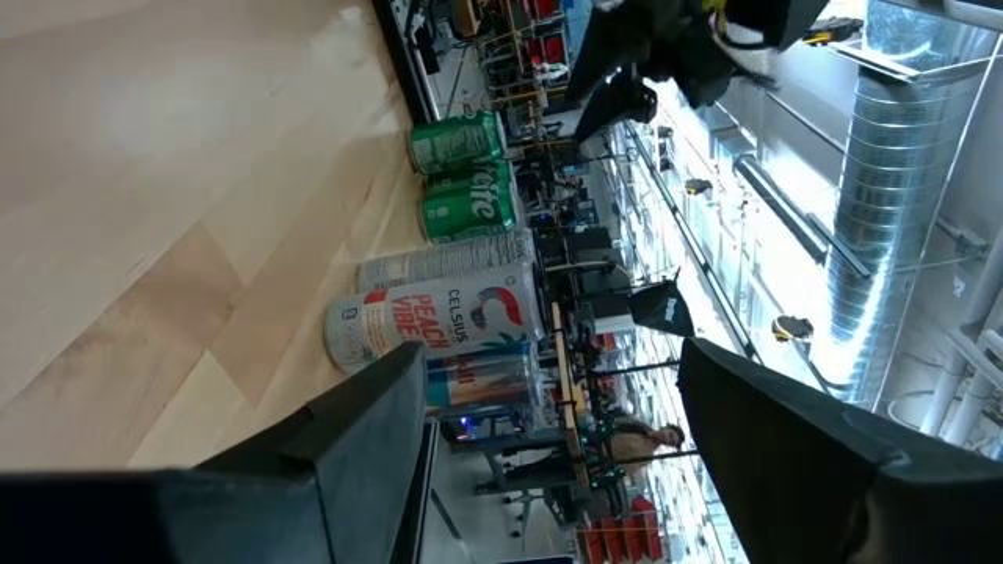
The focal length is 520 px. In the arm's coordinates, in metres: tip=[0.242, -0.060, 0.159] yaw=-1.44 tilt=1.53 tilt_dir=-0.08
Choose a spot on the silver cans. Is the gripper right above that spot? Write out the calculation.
Silver cans: pixel (441, 315)
Going straight down, the gripper lands: left of the picture
Offset right in the picture ≈ 0.121 m
Offset up in the picture ≈ 0.199 m
Picture right, in the arm's axes = (cos(yaw), sin(yaw)) = (cos(-1.44), sin(-1.44)) = (0.130, -0.991)
Picture up, in the arm's axes = (-sin(yaw), cos(yaw)) = (0.991, 0.130)
Move = offset right * picture right + offset up * picture up = 0.121 * (0.130, -0.991) + 0.199 * (0.991, 0.130) = (0.213, -0.094) m
Goal = tip + move = (0.242, -0.060) + (0.213, -0.094) = (0.455, -0.154) m
Length of the move = sqrt(0.213^2 + (-0.094)^2) = 0.233 m
Lined up (within 0.02 m)? 0.233 >= 0.02, so no
